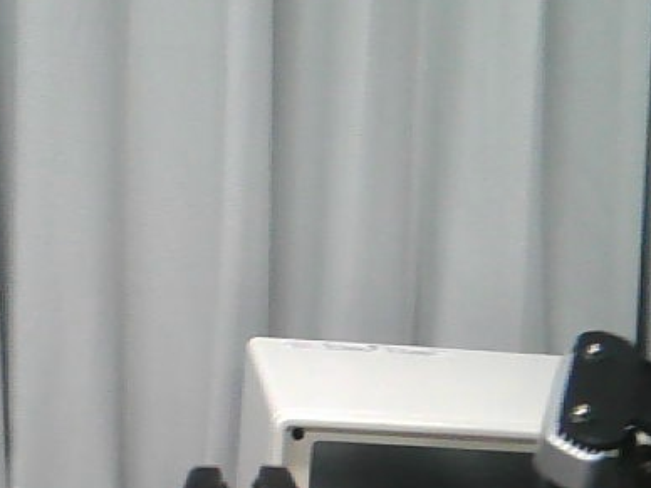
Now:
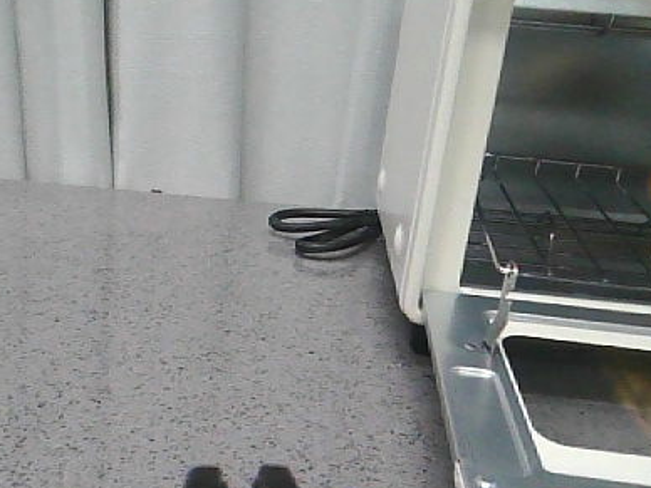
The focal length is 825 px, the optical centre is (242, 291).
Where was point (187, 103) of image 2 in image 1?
[74, 436]
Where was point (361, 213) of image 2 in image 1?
out of view
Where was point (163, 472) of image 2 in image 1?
out of view
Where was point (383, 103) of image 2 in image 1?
[236, 431]
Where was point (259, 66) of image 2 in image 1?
[134, 404]
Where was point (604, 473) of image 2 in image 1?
out of view
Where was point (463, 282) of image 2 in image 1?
out of view
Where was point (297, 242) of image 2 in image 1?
out of view
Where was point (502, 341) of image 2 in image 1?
out of view
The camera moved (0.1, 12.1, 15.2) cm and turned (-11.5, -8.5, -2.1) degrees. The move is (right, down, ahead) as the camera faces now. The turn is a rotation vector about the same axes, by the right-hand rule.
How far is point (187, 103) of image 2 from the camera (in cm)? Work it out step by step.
Match in image 1: (74, 436)
Lens distortion: small
Without the rotation = (74, 436) rotated by (11.5, 8.5, 2.1) degrees = (198, 264)
Disparity in y = 264 - 103 = 161 px
Pixels from centre = 264 - 291 = -27 px
Depth = (focal length * move down - pixels from centre * move ahead) / disparity = (825 * 12.1 - (-27) * 15.2) / 161 = (9982.5 - (-410.4)) / 161 = 10392.9 / 161 = 64.6 cm
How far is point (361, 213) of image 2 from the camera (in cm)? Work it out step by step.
Match in image 1: out of view, so can't triangulate
Depth ≈ 60.9 cm
